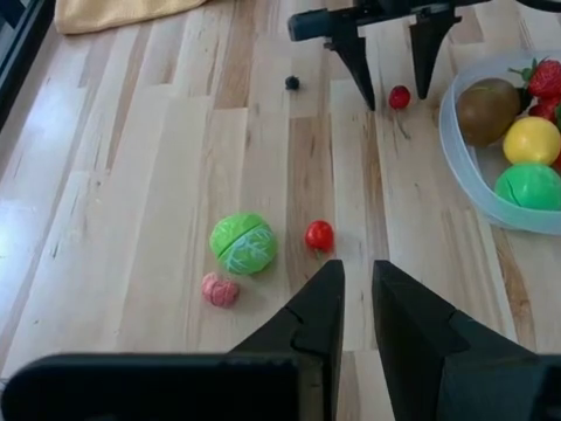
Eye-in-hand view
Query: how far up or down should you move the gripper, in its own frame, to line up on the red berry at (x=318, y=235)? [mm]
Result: 63 mm down
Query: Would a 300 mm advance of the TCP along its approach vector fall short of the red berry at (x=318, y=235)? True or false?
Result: False
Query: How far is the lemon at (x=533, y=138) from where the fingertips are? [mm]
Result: About 266 mm
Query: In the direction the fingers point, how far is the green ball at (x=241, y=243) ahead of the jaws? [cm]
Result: About 15.8 cm
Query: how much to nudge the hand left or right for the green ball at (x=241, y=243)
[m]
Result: 0.076 m to the left
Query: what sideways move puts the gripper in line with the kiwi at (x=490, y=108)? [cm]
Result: 12.2 cm to the right
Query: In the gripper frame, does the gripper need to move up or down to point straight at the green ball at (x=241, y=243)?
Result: Down
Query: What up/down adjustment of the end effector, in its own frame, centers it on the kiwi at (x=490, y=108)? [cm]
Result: 3.1 cm up
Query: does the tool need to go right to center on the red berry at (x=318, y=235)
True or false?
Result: False
